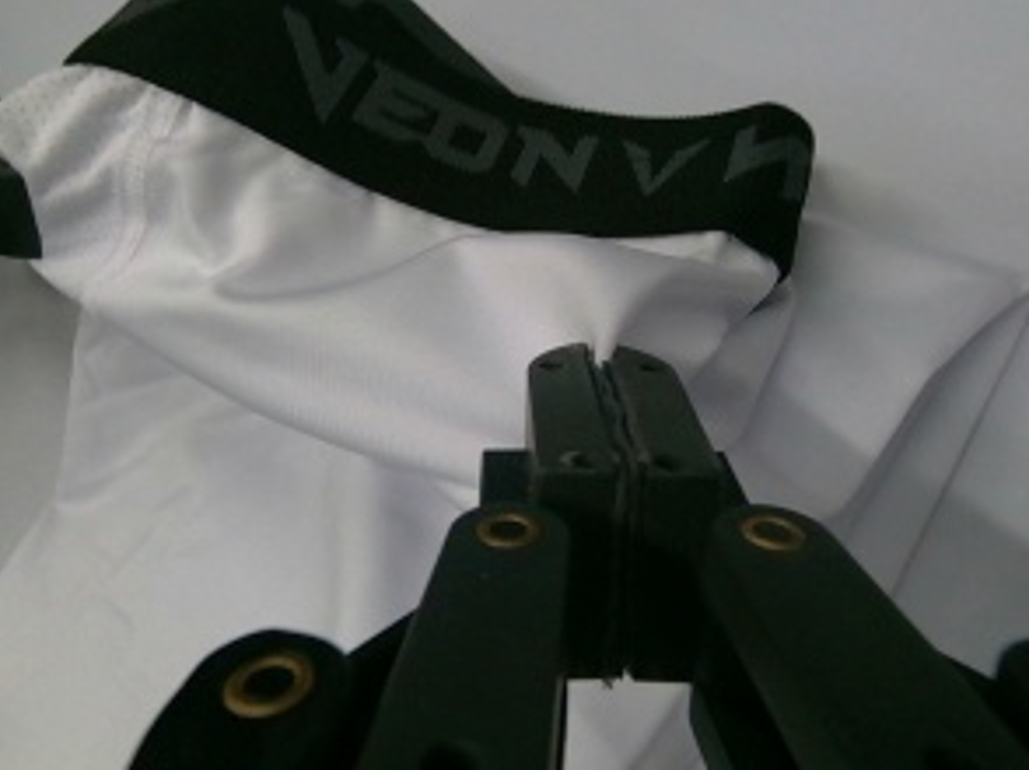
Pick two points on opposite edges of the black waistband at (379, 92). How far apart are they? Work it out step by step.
Actual size ≈ 13.1 cm
Opposite edges: (117, 15), (798, 216)
Size in the image = √((798 − 117)² + (216 − 15)²) = 710 px
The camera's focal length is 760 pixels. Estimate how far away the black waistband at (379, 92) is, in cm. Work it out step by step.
Depth = focal length × actual size ÷ size in the image = 760 × 13.1 ÷ 710 = 14.0 cm
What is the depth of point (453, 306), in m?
0.13
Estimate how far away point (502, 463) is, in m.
0.09
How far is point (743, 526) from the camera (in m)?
0.07
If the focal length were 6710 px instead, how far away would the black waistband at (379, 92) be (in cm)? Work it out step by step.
Depth = focal length × actual size ÷ size in the image = 6710 × 13.1 ÷ 710 = 123.8 cm
